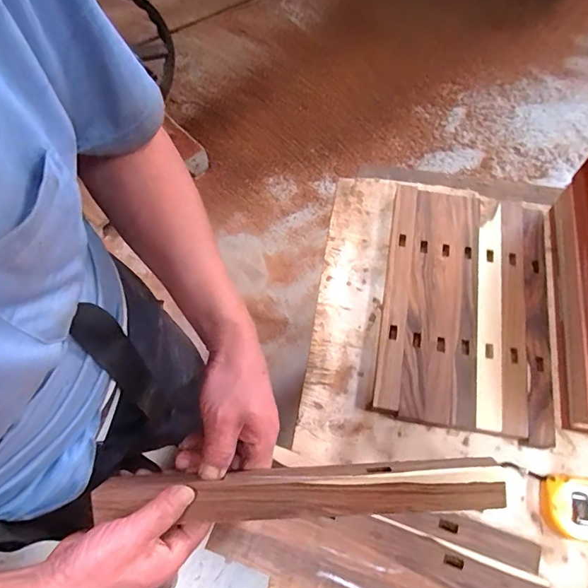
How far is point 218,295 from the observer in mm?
375

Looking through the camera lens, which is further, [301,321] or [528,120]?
[528,120]

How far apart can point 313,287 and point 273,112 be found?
0.755m

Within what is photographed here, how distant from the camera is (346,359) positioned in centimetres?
54.0

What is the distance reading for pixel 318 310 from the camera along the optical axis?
0.575 m

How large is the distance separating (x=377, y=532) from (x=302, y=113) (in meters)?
1.611

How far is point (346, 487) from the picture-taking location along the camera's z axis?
325 mm

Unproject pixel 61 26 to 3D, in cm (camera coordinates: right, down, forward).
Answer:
(-14.0, -16.1, 27.9)

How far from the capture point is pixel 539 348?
1.649 feet

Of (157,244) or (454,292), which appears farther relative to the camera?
(454,292)

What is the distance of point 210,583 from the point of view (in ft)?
3.490

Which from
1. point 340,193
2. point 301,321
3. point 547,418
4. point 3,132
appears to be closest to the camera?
point 3,132

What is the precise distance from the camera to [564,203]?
1.899 ft

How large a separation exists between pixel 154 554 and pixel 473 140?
170.0cm

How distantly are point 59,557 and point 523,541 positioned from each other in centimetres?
42.7

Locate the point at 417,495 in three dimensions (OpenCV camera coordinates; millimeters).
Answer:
(96, 157, 318)

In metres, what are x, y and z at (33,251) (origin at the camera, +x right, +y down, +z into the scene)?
(-0.146, -0.023, 0.253)

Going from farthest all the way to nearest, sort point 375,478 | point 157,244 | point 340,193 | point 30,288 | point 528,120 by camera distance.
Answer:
point 528,120 → point 340,193 → point 157,244 → point 375,478 → point 30,288

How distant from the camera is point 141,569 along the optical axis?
312 mm

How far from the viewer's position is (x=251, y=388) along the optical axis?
35.8 centimetres

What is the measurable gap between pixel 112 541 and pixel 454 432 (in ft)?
1.223

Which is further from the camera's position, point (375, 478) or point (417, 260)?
point (417, 260)

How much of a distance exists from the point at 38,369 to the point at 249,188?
4.476 feet
